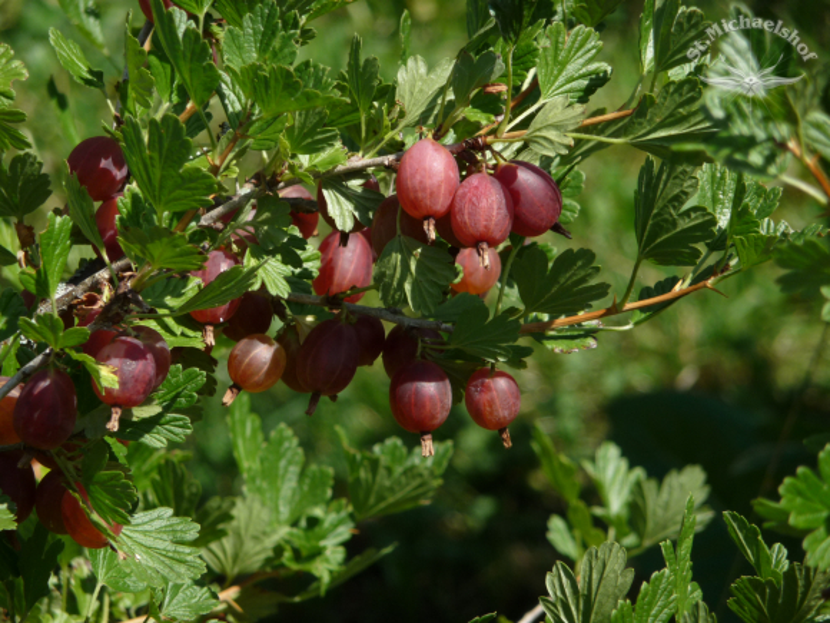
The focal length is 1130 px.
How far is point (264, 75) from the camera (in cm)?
26.5
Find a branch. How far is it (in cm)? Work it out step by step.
Position in the image: (613, 310)
Edges: (520, 331), (713, 287)
Apparent size = √((713 - 520)² + (331 - 287)²) = 198 px
True size ≈ 5.5 cm
Depth = focal length · true size / apparent size = 1130 · 5.5 / 198 = 31.4 cm
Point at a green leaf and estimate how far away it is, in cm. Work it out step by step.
Position in the image: (683, 563)
Edges: (679, 619), (689, 496)
Apparent size = √((689 - 679)² + (619 - 496)²) = 123 px
True size ≈ 3.3 cm
Depth = focal length · true size / apparent size = 1130 · 3.3 / 123 = 30.3 cm
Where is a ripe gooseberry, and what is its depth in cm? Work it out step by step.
Position in the image: (427, 182)
Edges: (427, 238), (428, 138)
Apparent size = √((428 - 427)² + (238 - 138)²) = 100 px
True size ≈ 2.5 cm
Depth = focal length · true size / apparent size = 1130 · 2.5 / 100 = 28.2 cm
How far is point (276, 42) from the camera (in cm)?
27.7
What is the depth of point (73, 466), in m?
0.290
